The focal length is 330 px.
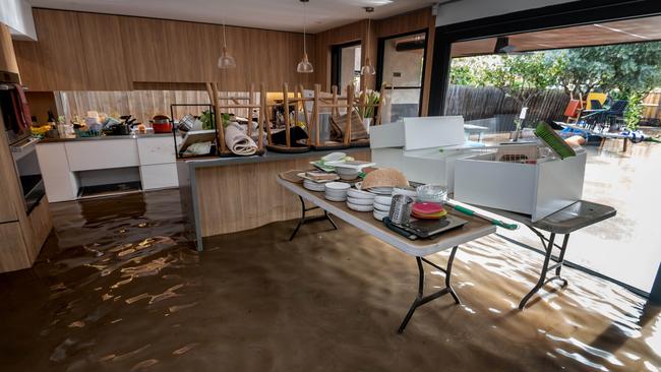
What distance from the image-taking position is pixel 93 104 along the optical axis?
4805mm

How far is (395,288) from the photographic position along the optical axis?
95.1 inches

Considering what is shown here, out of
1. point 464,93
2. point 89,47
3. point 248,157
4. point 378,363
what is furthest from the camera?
point 89,47

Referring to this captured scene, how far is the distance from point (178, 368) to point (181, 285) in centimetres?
83

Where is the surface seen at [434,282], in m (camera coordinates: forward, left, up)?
(2.51, -0.79, -0.73)

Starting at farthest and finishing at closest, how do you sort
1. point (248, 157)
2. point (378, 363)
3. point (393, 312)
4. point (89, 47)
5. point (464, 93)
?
1. point (89, 47)
2. point (464, 93)
3. point (248, 157)
4. point (393, 312)
5. point (378, 363)

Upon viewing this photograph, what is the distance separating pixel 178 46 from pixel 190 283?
3.94m

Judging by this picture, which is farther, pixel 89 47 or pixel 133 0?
pixel 89 47

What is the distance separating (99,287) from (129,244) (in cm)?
73

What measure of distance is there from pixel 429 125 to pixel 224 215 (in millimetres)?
2101

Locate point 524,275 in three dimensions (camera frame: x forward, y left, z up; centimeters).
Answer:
(261, -153, -71)

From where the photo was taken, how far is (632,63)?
2.37 metres

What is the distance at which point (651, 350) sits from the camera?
6.08 ft

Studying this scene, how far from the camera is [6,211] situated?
2.57 m

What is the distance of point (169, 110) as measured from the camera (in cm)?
531

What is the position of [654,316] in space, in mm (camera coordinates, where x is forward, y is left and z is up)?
(2145, -2107, -850)

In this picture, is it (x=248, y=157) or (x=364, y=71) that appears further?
(x=364, y=71)

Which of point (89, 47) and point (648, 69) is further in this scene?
point (89, 47)

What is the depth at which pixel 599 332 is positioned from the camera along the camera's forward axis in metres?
1.99

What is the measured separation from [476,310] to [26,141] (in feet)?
13.3

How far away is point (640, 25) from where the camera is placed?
2295 millimetres

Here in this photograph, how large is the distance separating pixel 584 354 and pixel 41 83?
619cm

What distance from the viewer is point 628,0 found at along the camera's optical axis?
7.38 ft
